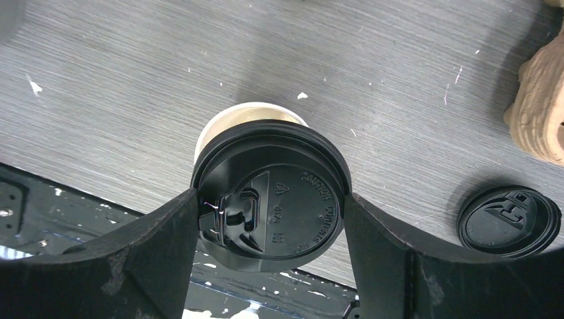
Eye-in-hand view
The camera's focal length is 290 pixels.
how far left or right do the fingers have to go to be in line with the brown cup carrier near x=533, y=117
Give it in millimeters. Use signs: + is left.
-203

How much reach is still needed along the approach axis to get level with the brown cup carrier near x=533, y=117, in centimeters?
8.7

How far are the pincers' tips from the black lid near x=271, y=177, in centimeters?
1.9

